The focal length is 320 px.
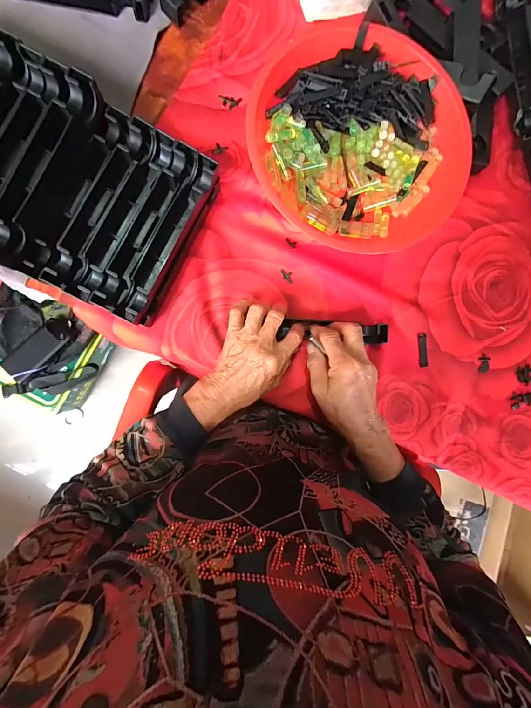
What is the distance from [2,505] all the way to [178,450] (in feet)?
3.21

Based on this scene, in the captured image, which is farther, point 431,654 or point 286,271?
point 286,271

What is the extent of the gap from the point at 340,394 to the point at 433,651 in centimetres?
19.6

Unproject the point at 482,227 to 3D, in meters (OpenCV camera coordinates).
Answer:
(0.307, -0.180, 0.447)

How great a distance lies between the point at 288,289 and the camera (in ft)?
1.33

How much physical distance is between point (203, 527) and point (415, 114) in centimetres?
48.6

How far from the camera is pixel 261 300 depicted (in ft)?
1.32

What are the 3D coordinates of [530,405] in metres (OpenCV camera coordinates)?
(0.385, 0.075, 0.459)

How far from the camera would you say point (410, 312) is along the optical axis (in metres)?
0.41

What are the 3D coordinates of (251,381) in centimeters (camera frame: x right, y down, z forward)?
(-1.5, 2.9, 34.0)

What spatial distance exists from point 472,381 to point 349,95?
39.3 cm

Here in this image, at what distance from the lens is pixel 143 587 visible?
0.19m

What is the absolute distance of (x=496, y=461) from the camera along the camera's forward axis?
45.2 cm

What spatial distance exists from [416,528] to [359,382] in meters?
0.17

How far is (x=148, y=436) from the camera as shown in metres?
0.33

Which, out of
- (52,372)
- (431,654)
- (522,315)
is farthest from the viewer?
(52,372)

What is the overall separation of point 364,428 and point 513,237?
36.7 centimetres

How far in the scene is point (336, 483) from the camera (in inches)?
11.97

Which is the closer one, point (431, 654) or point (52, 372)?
point (431, 654)

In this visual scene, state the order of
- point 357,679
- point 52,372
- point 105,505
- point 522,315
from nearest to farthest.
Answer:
1. point 357,679
2. point 105,505
3. point 522,315
4. point 52,372

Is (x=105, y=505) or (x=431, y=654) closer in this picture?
(x=431, y=654)

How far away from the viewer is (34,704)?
0.14 metres

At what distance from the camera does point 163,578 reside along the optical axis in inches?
7.46
